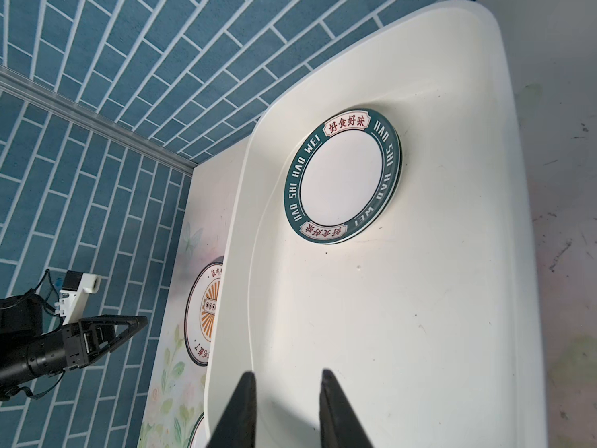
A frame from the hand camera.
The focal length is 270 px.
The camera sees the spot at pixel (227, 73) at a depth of 50.5 cm.
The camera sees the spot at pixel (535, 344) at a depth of 16.3 cm.
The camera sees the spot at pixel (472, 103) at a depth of 30.2 cm.
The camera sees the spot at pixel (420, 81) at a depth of 34.1 cm.
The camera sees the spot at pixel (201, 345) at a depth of 52.5 cm.
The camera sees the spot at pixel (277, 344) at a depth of 38.6 cm.
